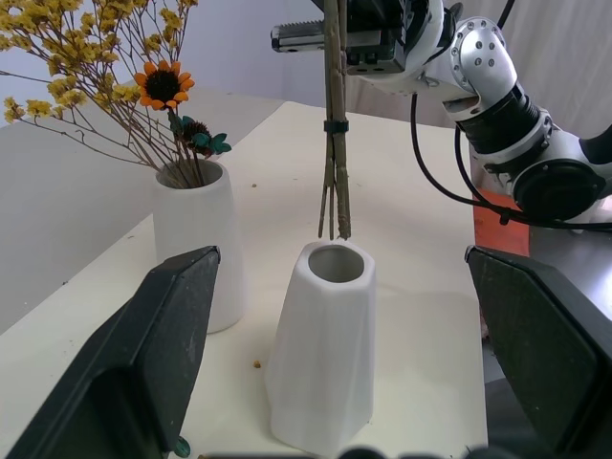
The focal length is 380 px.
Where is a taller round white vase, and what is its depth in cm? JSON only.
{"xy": [194, 219], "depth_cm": 25.1}
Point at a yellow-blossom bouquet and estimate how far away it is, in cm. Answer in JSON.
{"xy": [81, 43], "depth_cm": 18.2}
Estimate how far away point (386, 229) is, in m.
0.445
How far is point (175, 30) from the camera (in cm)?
22.4
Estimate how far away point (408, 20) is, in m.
0.204
